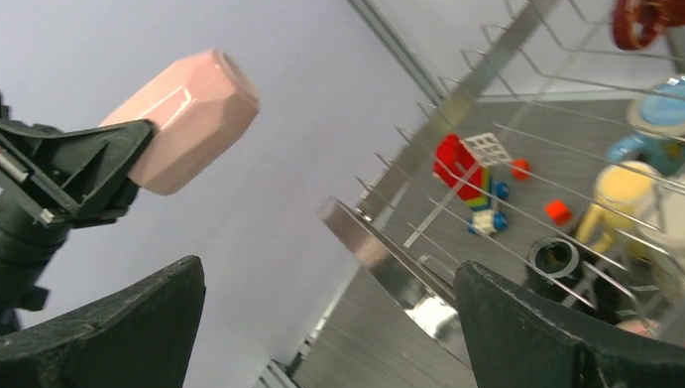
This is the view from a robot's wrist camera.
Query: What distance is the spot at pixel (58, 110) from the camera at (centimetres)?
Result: approximately 65.7 centimetres
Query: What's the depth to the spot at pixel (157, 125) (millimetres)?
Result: approximately 327 millimetres
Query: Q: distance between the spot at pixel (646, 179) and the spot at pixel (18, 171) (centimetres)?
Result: approximately 57.9 centimetres
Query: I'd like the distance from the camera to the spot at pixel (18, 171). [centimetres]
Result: approximately 31.6 centimetres
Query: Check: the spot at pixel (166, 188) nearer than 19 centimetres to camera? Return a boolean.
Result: false
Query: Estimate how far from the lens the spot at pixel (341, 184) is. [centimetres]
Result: approximately 96.0 centimetres
